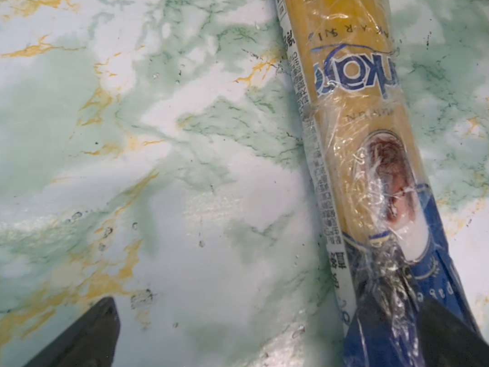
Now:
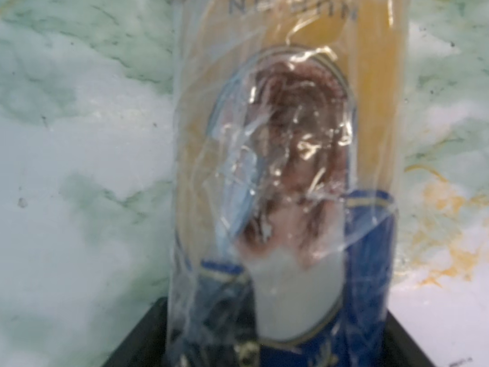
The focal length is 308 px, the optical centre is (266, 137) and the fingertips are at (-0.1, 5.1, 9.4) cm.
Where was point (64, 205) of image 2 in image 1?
[227, 241]
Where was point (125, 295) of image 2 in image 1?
[270, 295]
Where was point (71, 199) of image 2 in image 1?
[231, 236]
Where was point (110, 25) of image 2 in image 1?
[244, 127]
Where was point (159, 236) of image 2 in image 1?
[285, 251]
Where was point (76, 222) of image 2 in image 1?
[236, 251]
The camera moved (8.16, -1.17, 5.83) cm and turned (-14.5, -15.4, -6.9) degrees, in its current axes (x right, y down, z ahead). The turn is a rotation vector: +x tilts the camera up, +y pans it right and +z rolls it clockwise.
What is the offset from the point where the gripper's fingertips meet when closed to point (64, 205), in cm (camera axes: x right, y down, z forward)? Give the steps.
Match in image 1: (227, 241)
Lens distortion: small
Corrected for the turn = (227, 241) rotated by (14.5, 15.4, 6.9) degrees = (303, 159)
Parallax in x = 303 − 64 = 239 px
Pixels from centre = 303 − 266 = 37 px
Depth = (focal length × move right − pixels from centre × move ahead) / parallax = (308 × 8.16 − 37 × 5.83) / 239 = (2513.28 − 215.71) / 239 = 2297.57 / 239 = 9.6 cm
Right of the camera = (x − centre x) × depth / focal length = (64 − 266) × 9.6 / 308 = -6.3 cm
Down from the camera = (y − centre y) × depth / focal length = (205 − 137) × 9.6 / 308 = 2.1 cm
From the fingertips = (right, down, depth) − fingertips = (-6.3, 2.1, 9.6) − (-0.1, 5.1, 9.4) = (-6.2, -3.0, 0.2) cm
Is that point where the fingertips would close? no
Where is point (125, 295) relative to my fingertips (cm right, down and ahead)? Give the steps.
Match in image 1: (270, 295)
Lens distortion: small
Corrected for the turn = (270, 295) rotated by (14.5, 15.4, 6.9) degrees = (337, 213)
Parallax in x = 337 − 125 = 212 px
Pixels from centre = 337 − 266 = 71 px
Depth = (focal length × move right − pixels from centre × move ahead) / parallax = (308 × 8.16 − 71 × 5.83) / 212 = (2513.28 − 413.93) / 212 = 2099.35 / 212 = 9.9 cm
Right of the camera ≈ -4.6 cm
Down from the camera ≈ 4.8 cm
From the fingertips = (right, down, depth) − fingertips = (-4.6, 4.8, 9.9) − (-0.1, 5.1, 9.4) = (-4.5, -0.3, 0.5) cm
Is that point where the fingertips would close? maybe
